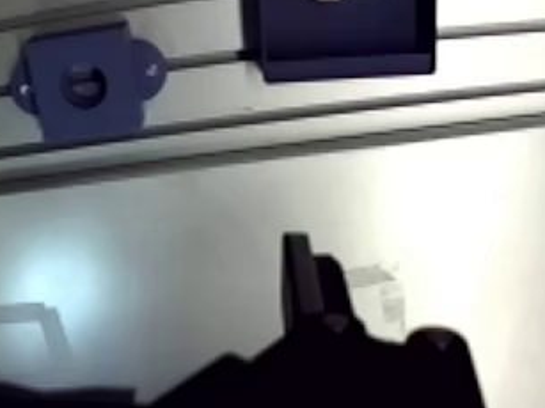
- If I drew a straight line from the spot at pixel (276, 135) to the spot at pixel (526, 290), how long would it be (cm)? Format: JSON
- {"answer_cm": 27.4}
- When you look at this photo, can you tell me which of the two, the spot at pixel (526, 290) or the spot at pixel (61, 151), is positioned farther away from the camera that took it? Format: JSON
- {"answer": "spot at pixel (526, 290)"}
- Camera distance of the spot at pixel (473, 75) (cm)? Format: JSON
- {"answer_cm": 51.0}
